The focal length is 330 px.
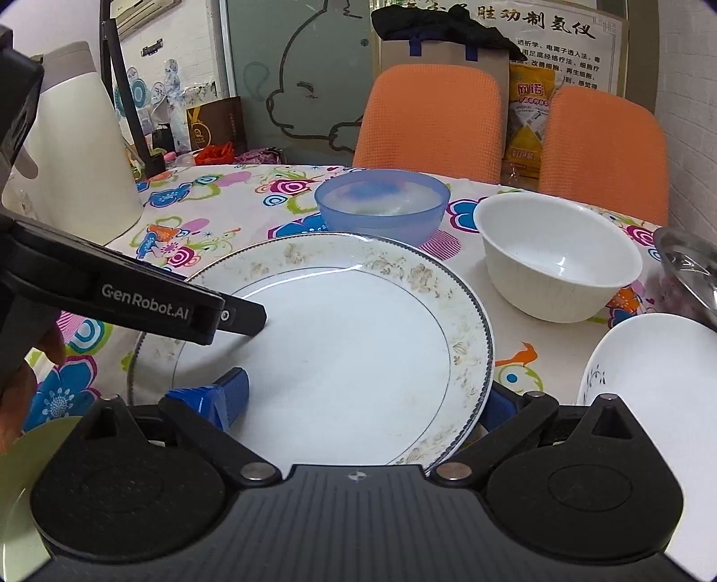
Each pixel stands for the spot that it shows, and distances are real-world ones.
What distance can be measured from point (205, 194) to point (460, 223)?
1.031 feet

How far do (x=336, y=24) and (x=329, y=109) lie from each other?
0.41 m

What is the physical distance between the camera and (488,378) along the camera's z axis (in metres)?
0.11

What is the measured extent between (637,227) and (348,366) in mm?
366

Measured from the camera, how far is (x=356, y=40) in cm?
106.6

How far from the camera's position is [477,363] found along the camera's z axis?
0.406 feet

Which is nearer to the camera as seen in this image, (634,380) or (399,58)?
(634,380)

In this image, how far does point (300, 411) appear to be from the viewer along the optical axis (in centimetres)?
13.4

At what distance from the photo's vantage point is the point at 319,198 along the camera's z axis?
24.1 cm

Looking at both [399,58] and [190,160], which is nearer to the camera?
[399,58]

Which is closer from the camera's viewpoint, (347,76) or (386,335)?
(386,335)

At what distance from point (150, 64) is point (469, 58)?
6.377ft

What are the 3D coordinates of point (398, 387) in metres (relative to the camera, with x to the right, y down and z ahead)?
(0.016, 0.040, 0.139)

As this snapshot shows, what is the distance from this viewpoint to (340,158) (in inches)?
56.92

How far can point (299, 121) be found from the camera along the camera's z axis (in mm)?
1397

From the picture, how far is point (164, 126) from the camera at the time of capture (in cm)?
164.2

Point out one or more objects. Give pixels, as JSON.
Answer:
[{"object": "thermos jug", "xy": [81, 148]}]

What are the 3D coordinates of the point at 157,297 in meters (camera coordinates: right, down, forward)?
(-0.065, 0.001, 0.093)
